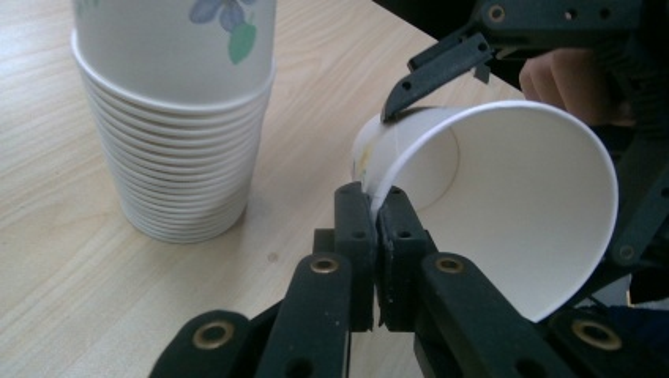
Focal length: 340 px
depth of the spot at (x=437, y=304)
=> 2.4 inches
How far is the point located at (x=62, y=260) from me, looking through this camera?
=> 6.6 inches
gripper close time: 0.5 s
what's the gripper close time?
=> The gripper close time is 0.5 s.
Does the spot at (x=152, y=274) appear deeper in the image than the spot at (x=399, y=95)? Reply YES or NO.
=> YES
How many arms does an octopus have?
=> An octopus has eight arms.
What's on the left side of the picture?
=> A stack of paper cups
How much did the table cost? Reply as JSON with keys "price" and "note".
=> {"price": null, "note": "can't tell the table's price from a photo"}
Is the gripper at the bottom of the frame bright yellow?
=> No, it's black.
